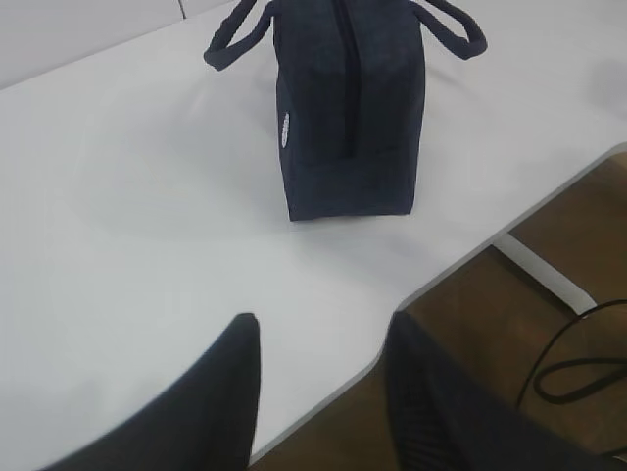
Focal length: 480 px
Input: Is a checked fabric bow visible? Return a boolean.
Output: False
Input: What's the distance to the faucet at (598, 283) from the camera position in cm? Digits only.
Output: Not visible
Input: Give a pixel on the white table, and its distance along the optical axis in cm.
Output: (148, 226), 52.9 centimeters
